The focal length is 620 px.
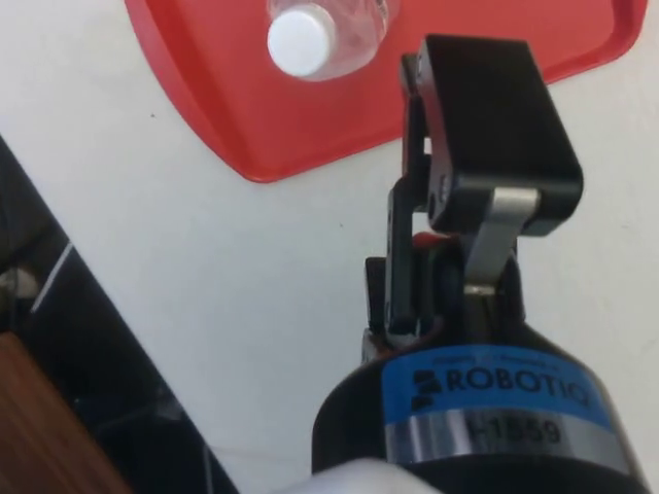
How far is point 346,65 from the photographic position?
1.126 ft

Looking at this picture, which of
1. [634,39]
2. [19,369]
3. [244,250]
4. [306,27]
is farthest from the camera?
[19,369]

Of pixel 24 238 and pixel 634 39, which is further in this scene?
pixel 24 238

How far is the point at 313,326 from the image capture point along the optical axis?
679 millimetres

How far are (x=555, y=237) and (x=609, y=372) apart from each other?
16.8cm

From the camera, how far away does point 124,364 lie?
1.183 meters

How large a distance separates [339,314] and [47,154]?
13.21 inches

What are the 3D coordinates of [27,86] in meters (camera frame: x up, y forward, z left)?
(0.162, 0.598, 0.288)

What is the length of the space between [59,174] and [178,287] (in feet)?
0.545

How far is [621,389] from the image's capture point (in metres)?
0.651

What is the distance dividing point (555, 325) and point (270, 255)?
0.968 feet

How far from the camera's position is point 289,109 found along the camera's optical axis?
0.559m

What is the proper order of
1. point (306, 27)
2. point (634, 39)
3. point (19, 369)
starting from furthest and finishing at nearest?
point (19, 369) > point (634, 39) > point (306, 27)

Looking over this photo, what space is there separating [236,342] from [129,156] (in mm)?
233

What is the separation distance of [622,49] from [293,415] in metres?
0.513

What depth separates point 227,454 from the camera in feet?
2.634

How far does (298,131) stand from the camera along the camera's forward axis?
568 millimetres

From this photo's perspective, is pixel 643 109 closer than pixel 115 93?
Yes

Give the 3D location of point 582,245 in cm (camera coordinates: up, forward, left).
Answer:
(1.2, 58.0, -23.1)

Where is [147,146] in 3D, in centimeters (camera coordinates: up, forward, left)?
(10.7, 60.6, 17.7)

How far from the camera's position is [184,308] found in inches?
27.45

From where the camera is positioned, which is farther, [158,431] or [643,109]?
[158,431]

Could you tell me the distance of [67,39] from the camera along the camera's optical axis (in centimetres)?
56.8
